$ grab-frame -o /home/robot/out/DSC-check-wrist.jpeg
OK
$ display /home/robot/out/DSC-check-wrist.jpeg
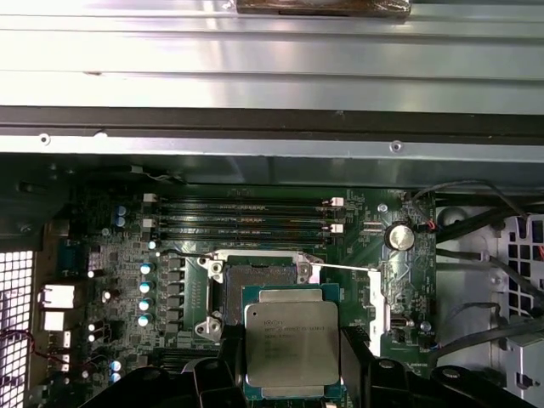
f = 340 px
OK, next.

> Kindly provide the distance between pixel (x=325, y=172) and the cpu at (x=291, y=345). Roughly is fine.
0.11 metres.
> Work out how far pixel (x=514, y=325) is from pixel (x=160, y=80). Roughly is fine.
0.33 metres.
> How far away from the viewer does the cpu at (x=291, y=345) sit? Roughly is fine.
0.15 metres.
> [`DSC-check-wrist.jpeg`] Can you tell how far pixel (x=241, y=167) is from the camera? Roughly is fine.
0.21 metres.
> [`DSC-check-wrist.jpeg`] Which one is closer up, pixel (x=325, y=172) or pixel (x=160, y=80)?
Pixel (x=325, y=172).
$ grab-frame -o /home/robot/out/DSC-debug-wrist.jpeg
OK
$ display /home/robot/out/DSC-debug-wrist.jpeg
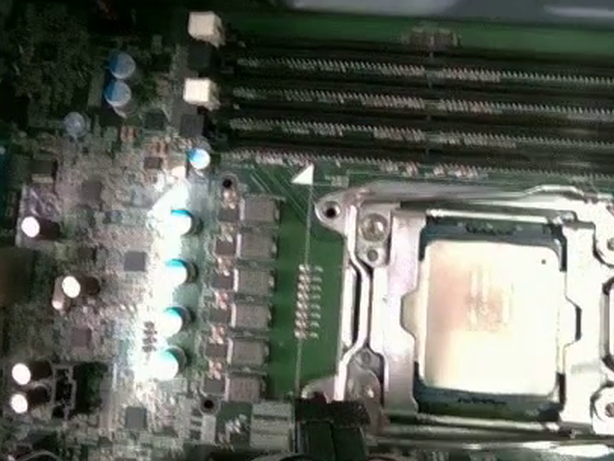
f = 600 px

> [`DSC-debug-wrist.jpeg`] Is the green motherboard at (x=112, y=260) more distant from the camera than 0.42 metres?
No.
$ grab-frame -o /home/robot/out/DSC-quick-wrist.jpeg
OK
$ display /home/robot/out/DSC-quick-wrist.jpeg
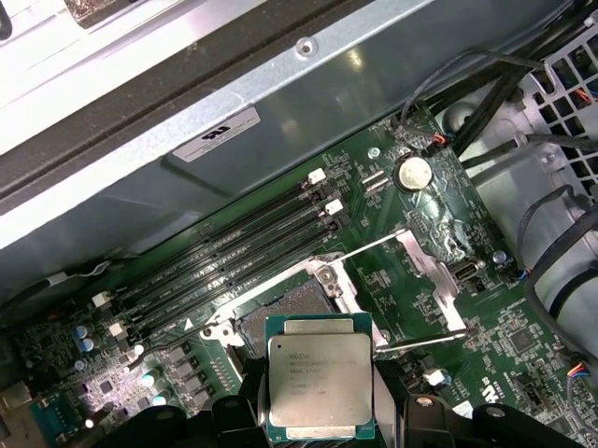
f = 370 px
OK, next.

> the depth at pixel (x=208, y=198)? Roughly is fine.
0.19 metres.
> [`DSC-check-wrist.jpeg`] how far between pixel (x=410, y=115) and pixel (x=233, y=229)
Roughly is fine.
0.18 metres.
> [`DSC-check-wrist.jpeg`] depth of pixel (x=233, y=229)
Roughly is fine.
0.28 metres.
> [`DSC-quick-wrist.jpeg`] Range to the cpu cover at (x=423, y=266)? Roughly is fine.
0.23 metres.
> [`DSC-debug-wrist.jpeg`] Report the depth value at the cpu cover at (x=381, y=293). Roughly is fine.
0.17 metres.
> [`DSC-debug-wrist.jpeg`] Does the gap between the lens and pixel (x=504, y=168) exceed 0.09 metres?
Yes.
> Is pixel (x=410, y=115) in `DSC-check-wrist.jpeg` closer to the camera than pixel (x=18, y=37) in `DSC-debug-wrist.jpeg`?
Yes.
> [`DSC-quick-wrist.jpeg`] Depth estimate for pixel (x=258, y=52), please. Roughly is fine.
0.08 metres.
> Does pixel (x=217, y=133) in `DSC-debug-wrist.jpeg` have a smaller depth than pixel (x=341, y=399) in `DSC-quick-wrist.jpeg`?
No.
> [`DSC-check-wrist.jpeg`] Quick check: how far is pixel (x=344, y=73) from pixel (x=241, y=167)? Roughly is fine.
0.16 metres.
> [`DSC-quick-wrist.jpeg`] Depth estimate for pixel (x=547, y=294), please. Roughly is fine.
0.24 metres.
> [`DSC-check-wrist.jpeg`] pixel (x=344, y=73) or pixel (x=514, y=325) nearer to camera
Pixel (x=514, y=325).
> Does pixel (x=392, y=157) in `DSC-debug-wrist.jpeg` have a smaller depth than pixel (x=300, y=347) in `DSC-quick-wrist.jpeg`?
No.
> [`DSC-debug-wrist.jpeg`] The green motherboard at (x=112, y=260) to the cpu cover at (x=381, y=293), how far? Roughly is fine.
0.08 metres.
